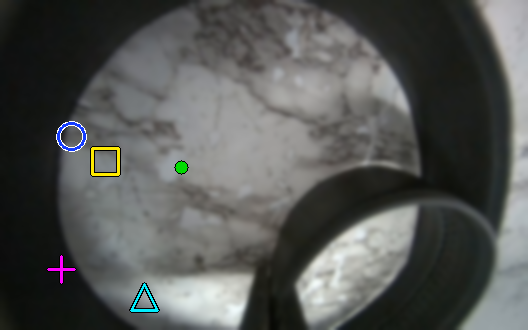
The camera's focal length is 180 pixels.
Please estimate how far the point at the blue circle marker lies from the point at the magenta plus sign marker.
Approximately 1.9 in.
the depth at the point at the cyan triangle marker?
Approximately 3.5 in.
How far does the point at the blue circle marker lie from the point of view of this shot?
Approximately 2.4 in.
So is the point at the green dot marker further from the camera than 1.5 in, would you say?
Yes.
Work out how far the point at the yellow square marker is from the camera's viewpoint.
Approximately 2.6 in.
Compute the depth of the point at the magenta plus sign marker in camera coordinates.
Approximately 2.8 in.
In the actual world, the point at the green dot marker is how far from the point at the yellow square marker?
Approximately 1.0 in.
